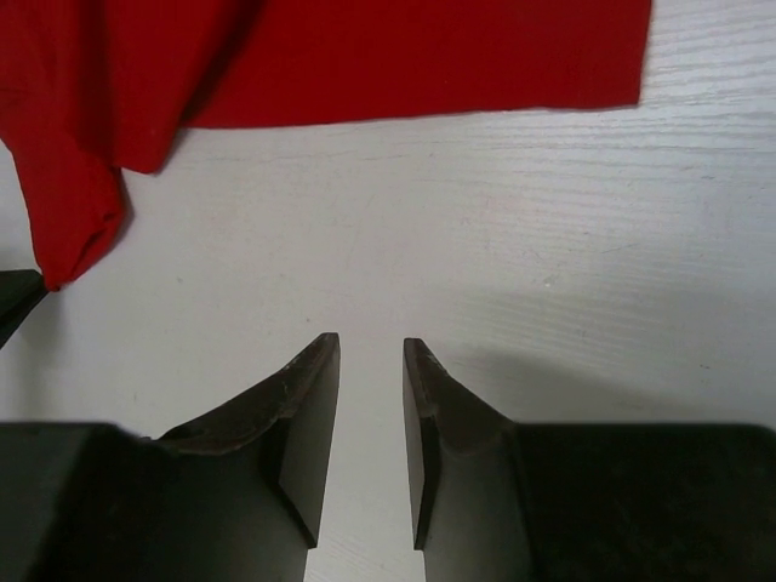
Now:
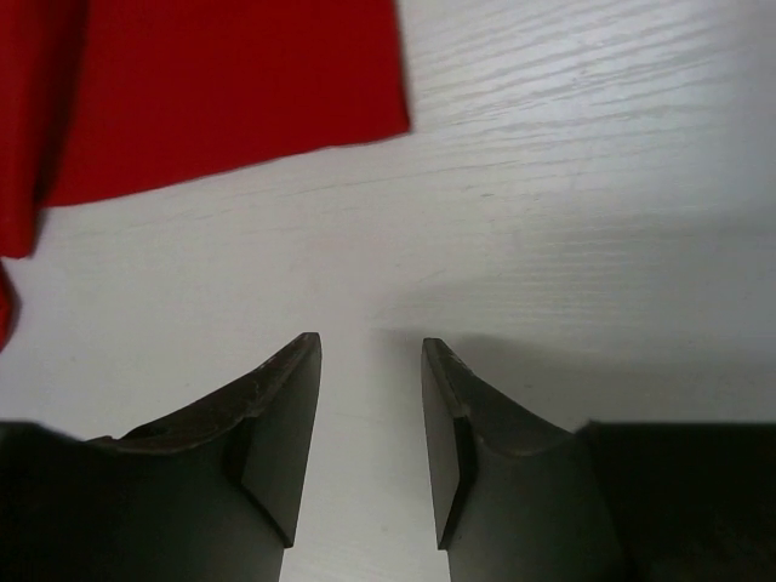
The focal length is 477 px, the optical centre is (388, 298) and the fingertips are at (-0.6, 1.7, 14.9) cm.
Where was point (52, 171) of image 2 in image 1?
[208, 93]
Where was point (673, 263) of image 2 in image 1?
out of view
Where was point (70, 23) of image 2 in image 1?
out of view
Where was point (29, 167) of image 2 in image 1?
[191, 85]
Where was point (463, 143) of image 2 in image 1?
[694, 124]
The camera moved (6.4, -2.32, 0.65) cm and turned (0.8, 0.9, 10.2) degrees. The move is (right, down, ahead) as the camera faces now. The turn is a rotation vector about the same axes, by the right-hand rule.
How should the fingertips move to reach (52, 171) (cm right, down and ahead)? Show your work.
Same point in image 1: (208, 93)
Lens distortion: small
With the camera's turn undone = (208, 93) rotated by (-0.8, -0.9, -10.2) degrees = (167, 135)
Parallax in x = 167 - 52 = 115 px
Pixels from centre = 167 - 388 = -221 px
Depth = (focal length · move right - pixels from centre · move ahead) / parallax = (477 · 6.4 - (-221) · 0.65) / 115 = (3052.8 - (-143.65)) / 115 = 3196.45 / 115 = 27.8 cm
Right of the camera ≈ -19.9 cm
Down from the camera ≈ -7.5 cm
From the fingertips = (right, down, depth) - fingertips = (-19.9, -7.5, 27.8) - (-0.6, 1.7, 14.9) = (-19.3, -9.2, 12.9) cm
Between the fingers? no
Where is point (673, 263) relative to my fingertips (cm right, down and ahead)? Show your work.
Same point in image 1: out of view, so can't triangulate
Depth ≈ 13.1 cm
Right of the camera = (x - centre x) · depth / focal length = (673 - 388) · 13.1 / 477 = 7.8 cm
Down from the camera = (y - centre y) · depth / focal length = (263 - 298) · 13.1 / 477 = -1.0 cm
From the fingertips = (right, down, depth) - fingertips = (7.8, -1.0, 13.1) - (-0.6, 1.7, 14.9) = (8.4, -2.7, -1.8) cm
Between the fingers? no
